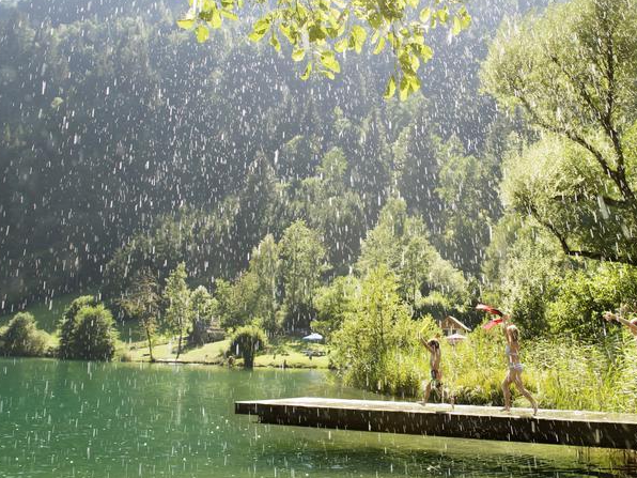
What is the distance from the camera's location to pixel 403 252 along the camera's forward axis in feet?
257

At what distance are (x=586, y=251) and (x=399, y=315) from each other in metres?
11.2

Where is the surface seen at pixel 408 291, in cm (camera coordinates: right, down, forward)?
(1055, 603, 7072)

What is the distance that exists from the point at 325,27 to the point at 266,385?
124ft

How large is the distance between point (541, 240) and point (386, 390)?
9.89 meters

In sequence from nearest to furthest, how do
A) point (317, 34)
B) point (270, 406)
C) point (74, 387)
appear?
point (317, 34) < point (270, 406) < point (74, 387)

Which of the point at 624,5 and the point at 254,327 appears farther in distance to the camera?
the point at 254,327

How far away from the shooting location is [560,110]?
21.5 m

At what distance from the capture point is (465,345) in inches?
846

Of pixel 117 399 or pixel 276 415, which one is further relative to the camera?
pixel 117 399

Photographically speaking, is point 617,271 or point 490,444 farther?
point 617,271

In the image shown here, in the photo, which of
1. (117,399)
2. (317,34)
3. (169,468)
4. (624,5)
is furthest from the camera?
(117,399)

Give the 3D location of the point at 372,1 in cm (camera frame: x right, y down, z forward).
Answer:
(40, -176, 450)

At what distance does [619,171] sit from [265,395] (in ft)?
66.9

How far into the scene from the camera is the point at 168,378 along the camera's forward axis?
1941 inches

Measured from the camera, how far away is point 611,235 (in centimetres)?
2129

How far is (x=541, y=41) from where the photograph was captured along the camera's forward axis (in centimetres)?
2196

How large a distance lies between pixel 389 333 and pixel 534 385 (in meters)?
13.8

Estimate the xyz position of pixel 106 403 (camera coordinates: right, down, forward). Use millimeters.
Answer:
(-9227, 7235, 28924)

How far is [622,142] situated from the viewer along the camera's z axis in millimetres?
22558

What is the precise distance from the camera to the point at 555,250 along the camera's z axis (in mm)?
26673

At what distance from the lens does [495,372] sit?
18843 mm

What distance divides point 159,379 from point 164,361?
103 ft
